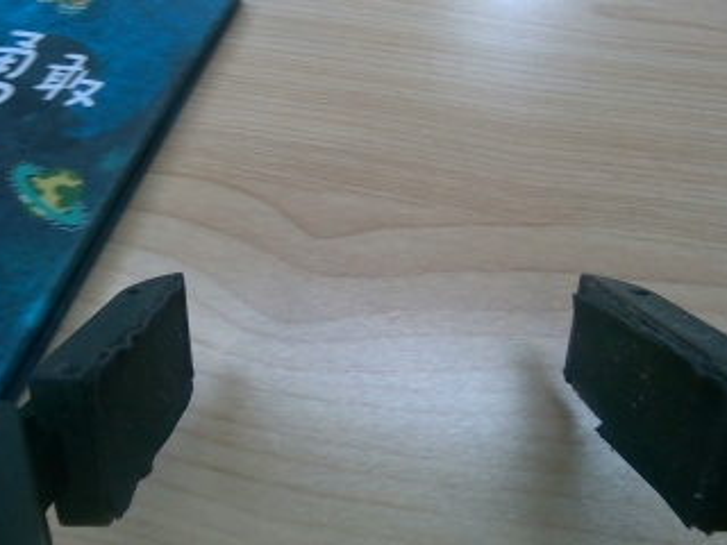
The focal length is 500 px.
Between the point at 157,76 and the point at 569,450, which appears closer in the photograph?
the point at 569,450

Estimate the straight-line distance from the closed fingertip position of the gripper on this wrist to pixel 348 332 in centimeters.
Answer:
1.3

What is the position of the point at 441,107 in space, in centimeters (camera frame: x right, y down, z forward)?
(2.4, -5.1, 15.5)

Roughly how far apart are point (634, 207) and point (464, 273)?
51 mm

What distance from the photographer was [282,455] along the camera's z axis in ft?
0.351

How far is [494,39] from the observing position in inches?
6.68

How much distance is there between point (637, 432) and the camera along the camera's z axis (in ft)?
0.250

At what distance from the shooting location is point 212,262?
0.130 m

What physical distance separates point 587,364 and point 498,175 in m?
0.071

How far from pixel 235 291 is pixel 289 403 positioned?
0.033m

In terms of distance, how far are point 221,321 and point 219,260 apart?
0.018 m

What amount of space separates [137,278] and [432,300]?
7.7cm

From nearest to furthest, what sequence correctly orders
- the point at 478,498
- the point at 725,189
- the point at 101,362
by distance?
the point at 101,362
the point at 478,498
the point at 725,189

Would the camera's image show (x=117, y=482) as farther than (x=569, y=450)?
No

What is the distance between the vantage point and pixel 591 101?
6.12 inches

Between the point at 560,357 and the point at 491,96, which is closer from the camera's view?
the point at 560,357

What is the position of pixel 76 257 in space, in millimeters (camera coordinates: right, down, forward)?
(-72, -4, 119)

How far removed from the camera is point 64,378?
0.193ft

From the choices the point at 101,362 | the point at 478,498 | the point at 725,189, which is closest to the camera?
the point at 101,362

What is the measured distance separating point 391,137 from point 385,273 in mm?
46

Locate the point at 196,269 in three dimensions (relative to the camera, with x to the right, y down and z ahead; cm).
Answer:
(-4.4, -0.1, 12.9)

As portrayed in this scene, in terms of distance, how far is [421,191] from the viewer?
14.0 cm

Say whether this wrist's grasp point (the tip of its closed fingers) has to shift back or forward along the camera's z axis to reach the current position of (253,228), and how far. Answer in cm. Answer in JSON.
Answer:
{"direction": "forward", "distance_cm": 2.2}

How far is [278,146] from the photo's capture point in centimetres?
14.8

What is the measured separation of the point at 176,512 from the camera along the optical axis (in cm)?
10.1

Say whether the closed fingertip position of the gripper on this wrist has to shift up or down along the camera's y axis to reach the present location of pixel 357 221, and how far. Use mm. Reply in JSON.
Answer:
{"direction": "up", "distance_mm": 20}

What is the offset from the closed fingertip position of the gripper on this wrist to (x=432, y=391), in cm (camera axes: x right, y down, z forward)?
(1.3, 2.1, 0.1)
